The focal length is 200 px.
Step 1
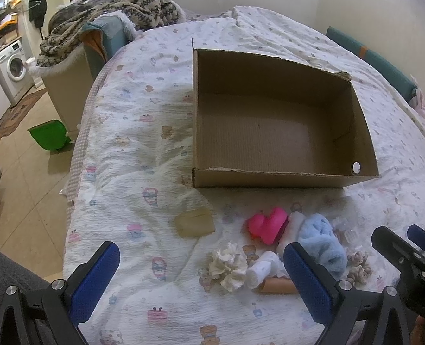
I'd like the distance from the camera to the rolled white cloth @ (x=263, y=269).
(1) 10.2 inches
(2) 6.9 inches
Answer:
2
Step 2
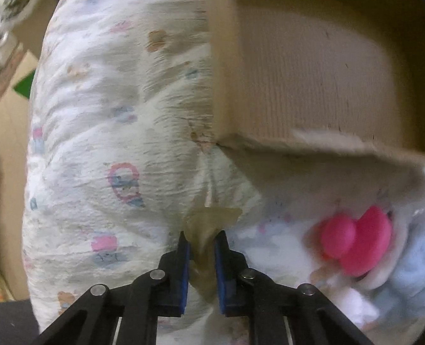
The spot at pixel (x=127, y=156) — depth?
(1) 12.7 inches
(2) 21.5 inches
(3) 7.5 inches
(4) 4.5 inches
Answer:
4
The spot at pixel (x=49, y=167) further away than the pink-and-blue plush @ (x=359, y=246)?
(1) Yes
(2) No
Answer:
1
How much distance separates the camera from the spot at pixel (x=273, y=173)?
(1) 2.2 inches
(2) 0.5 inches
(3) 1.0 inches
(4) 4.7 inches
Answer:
4
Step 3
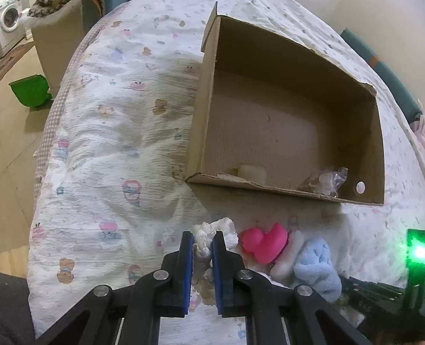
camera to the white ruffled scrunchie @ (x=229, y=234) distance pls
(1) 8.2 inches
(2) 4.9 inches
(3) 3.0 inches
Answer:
2
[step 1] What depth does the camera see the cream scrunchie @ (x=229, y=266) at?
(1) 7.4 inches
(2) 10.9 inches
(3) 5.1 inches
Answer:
1
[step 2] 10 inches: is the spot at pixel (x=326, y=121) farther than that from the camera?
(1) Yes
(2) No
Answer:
2
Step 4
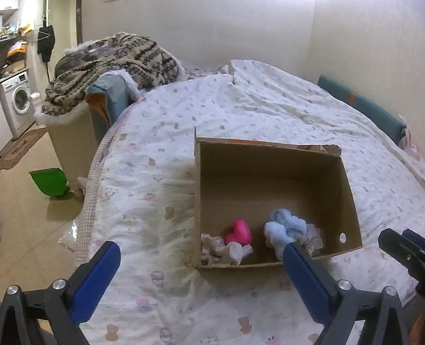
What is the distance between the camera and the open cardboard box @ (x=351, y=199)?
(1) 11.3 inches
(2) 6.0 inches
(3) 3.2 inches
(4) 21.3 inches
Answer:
1
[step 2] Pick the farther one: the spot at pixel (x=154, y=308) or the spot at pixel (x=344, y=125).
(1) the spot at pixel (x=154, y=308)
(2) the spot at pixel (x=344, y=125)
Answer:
2
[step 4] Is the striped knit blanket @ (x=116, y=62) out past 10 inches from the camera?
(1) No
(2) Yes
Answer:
2
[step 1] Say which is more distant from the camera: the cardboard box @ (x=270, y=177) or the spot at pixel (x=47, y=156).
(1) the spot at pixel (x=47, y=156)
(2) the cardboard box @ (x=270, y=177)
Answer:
1
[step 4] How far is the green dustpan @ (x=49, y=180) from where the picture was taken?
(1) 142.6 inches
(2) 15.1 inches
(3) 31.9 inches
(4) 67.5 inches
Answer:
3
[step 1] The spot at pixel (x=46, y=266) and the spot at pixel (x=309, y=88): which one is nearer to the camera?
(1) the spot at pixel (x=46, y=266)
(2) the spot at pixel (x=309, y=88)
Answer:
2
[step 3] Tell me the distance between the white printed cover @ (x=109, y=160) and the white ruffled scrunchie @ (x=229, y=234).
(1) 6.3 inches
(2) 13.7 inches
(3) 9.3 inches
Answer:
1
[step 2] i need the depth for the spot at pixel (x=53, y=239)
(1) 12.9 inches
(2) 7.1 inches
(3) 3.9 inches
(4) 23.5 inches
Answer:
3
